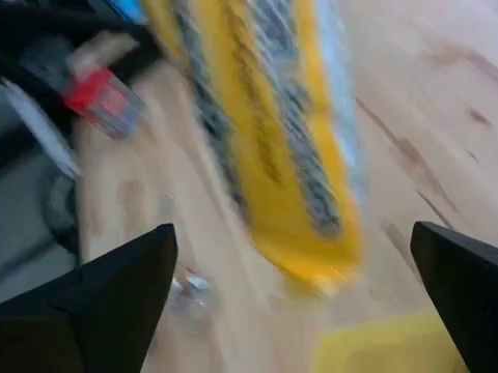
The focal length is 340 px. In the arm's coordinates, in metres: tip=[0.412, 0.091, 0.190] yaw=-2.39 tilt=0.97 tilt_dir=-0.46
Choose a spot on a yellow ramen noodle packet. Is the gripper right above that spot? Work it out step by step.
Yellow ramen noodle packet: at (257, 51)
Where the gripper would land: (304, 242)
Gap right in the image ≈ 0.013 m (measured parallel to the ground, though from here the point appears left of the landing spot)
Gap up in the image ≈ 0.024 m
Image right, in the arm's axes = (cos(yaw), sin(yaw)) = (cos(-2.39), sin(-2.39)) = (-0.731, -0.683)
Image up, in the arm's axes = (-sin(yaw), cos(yaw)) = (0.683, -0.731)
Move = gap right × image right + gap up × image up = 0.013 × (-0.731, -0.683) + 0.024 × (0.683, -0.731) = (0.007, -0.026) m
Goal = tip + move = (0.412, 0.091) + (0.007, -0.026) = (0.419, 0.065) m
Length of the move = √(0.007² + (-0.026)²) = 0.027 m
Lined up (within 0.02 m)? 0.027 ≥ 0.02, so no
